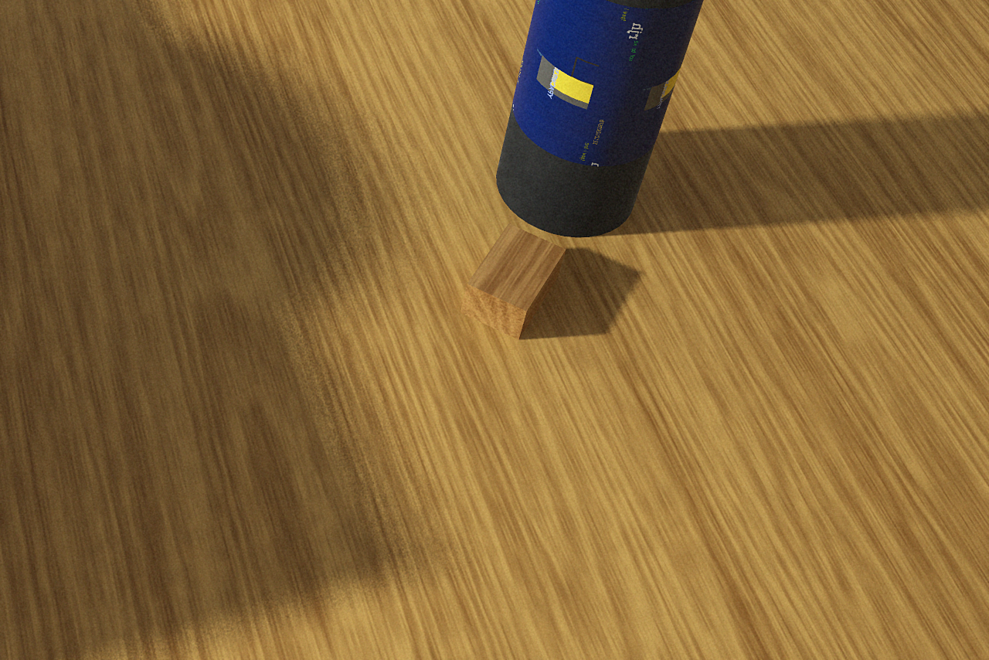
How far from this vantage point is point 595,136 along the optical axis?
533 millimetres

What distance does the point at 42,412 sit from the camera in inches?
18.74

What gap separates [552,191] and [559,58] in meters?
0.062

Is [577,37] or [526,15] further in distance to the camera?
[526,15]

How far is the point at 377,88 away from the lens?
2.017 feet

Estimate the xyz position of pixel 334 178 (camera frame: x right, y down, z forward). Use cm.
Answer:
(-6.6, -6.2, 57.4)

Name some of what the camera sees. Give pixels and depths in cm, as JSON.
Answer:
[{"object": "block", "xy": [512, 281], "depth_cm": 53.0}]

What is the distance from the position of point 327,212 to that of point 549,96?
0.334ft

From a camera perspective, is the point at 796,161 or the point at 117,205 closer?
the point at 117,205

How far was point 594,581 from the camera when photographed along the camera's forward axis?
1.539 feet

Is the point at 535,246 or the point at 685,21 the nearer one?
the point at 685,21

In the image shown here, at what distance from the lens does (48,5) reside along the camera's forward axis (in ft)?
2.015

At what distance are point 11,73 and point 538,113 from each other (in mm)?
223

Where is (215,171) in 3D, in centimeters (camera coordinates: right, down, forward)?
(-11.2, -6.4, 56.5)

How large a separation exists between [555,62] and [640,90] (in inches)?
1.31

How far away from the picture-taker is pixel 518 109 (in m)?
0.550

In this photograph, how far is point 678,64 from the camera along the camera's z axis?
52.5 centimetres

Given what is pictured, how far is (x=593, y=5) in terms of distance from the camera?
492 mm
